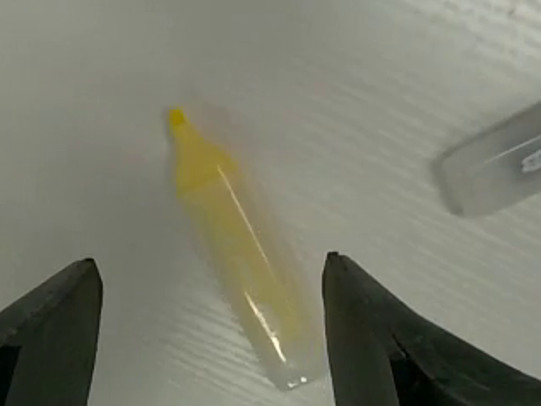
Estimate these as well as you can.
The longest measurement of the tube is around 4 inches.
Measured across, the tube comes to 1 inch.
